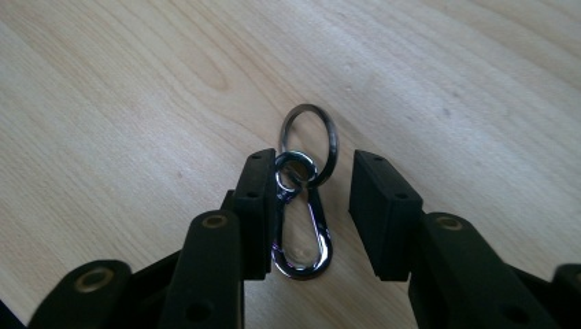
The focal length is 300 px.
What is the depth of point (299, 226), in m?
0.12
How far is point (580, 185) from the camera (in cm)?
10.6
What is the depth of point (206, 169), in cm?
12.2
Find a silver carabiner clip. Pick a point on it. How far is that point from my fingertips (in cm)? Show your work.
Where the fingertips would meet: at (313, 181), depth ≈ 11.2 cm
Silver carabiner clip: at (302, 272), depth ≈ 11.4 cm
Ahead = object depth - fingertip depth = 11.4 - 11.2 = 0.2 cm
Right of the fingertips ≈ -0.4 cm
Down from the fingertips ≈ 3.5 cm
Straight-line distance = √(ahead² + right² + down²) = √(0.2² + (-0.4)² + 3.5²) = 3.5 cm
